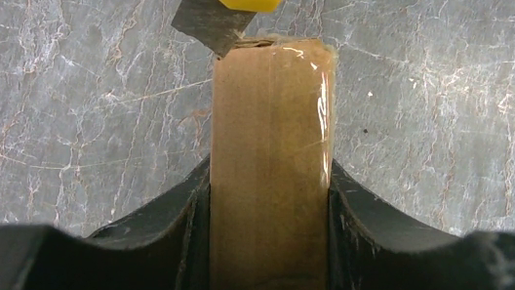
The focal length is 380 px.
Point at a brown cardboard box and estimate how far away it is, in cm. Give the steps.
Location: (274, 89)
Edge pixels: (211, 189), (327, 193)
Size in pixels = √((327 - 211)² + (193 - 189)²) = 116 px
Real size ≈ 3.1 cm
Distance from the camera = focal length × real size / size in pixels = 380 × 3.1 / 116 = 10.2 cm
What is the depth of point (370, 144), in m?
0.228
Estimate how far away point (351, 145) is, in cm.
23.0
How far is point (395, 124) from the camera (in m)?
0.226
